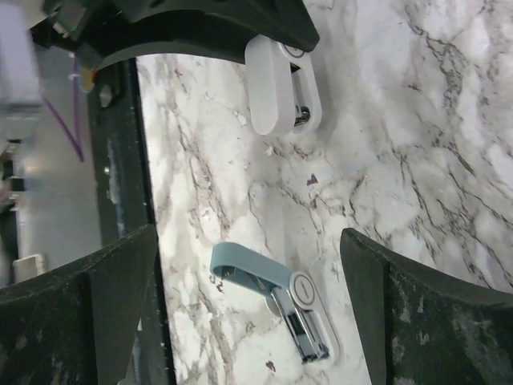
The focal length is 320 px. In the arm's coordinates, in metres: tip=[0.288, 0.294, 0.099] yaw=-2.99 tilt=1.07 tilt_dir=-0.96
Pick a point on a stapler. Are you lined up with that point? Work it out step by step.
Stapler: pixel (236, 264)
Spot straight below the gripper: (330, 225)
Offset right in the image ≈ -0.030 m
Offset up in the image ≈ -0.020 m
Image right, in the arm's axes = (cos(yaw), sin(yaw)) = (cos(-2.99), sin(-2.99)) = (-0.989, -0.151)
Image up, in the arm's axes = (-sin(yaw), cos(yaw)) = (0.151, -0.989)
Move = offset right × image right + offset up × image up = -0.030 × (-0.989, -0.151) + (-0.020) × (0.151, -0.989) = (0.027, 0.024) m
New position = tip + move = (0.288, 0.294) + (0.027, 0.024) = (0.315, 0.318) m
Length of the move = √(0.027² + 0.024²) = 0.036 m
Lined up (within 0.02 m)? 0.036 ≥ 0.02, so no
